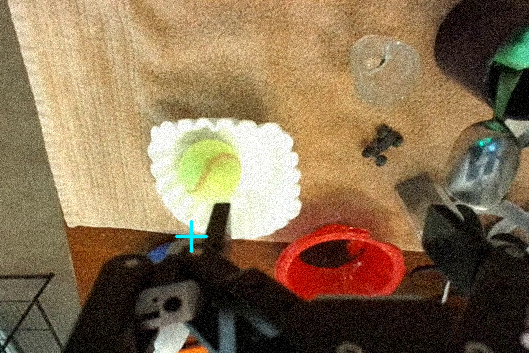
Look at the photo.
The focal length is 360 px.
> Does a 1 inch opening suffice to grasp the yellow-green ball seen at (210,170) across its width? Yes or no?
no
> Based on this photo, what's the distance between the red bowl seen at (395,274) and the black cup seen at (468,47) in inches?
10.1 inches
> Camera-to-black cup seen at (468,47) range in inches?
10.8 inches
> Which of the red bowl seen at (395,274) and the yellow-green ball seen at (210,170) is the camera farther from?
the red bowl
